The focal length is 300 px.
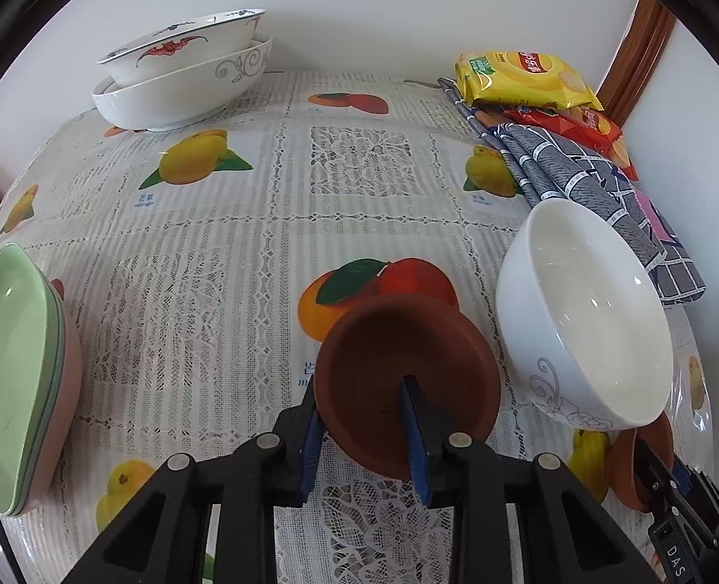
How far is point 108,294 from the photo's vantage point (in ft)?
0.424

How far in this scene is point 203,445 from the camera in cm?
10.3

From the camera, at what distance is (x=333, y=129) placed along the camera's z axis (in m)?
0.228

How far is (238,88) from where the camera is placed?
0.209 m

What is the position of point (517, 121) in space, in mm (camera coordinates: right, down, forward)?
(200, -222, 300)

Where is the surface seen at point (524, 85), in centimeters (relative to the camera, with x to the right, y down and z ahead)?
(18.9, -24.4, 24.7)

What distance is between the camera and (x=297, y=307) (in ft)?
0.470

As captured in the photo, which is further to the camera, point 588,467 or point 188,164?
point 188,164

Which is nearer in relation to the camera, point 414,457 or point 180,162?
point 414,457

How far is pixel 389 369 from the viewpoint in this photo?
4.30 inches

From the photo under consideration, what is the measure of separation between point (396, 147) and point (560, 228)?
14.6cm

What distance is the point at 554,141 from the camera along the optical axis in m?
0.222

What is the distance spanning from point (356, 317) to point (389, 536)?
0.095 m

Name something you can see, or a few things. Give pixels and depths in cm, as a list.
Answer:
- table (211, 243): 15.5 cm
- brown saucer (404, 369): 11.2 cm

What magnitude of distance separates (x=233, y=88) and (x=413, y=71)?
273 mm

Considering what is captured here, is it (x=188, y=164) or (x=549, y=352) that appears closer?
(x=549, y=352)

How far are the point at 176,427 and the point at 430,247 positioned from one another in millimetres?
166

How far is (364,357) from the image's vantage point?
107 millimetres
